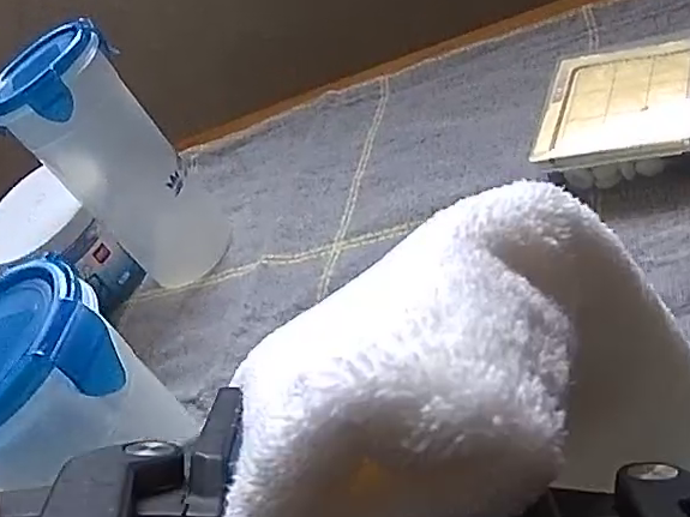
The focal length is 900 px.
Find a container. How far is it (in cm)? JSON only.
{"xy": [60, 98], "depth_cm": 46.8}
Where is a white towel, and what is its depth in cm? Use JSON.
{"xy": [499, 358], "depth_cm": 8.7}
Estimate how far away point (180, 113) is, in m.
0.964
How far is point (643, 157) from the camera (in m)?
0.395
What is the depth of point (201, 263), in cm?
55.1
